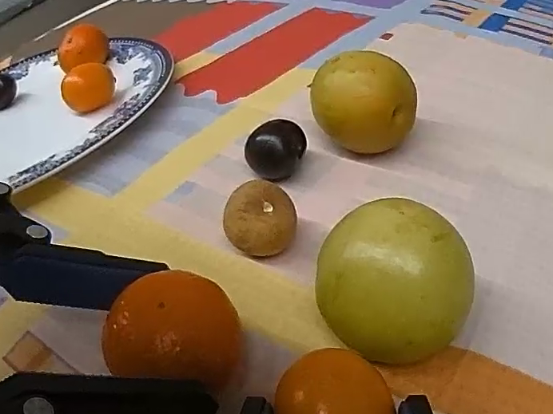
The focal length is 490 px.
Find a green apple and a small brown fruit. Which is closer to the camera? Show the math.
Green apple: pixel (396, 266), depth ≈ 12.8 cm
Small brown fruit: pixel (258, 220), depth ≈ 16.9 cm
Comparison: 12.8 < 16.9
Closer to the camera: green apple
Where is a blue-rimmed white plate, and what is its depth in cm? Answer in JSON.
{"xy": [23, 144], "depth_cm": 25.0}
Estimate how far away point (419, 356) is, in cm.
13.9
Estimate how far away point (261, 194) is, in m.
0.172
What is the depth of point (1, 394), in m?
0.084
